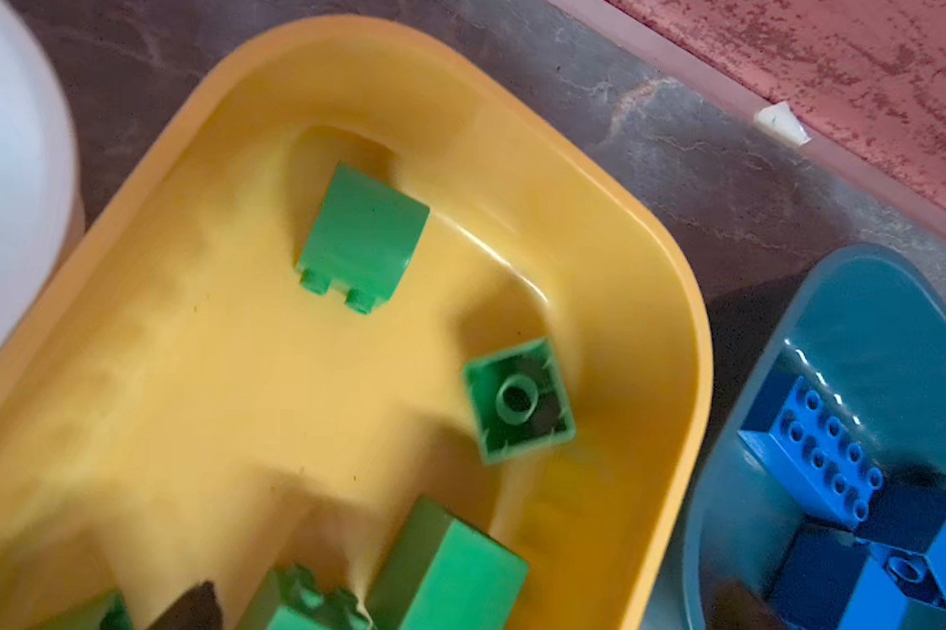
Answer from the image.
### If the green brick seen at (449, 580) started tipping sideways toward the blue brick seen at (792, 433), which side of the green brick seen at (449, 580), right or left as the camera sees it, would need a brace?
right

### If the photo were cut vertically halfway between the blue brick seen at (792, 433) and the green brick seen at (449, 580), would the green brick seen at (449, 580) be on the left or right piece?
left

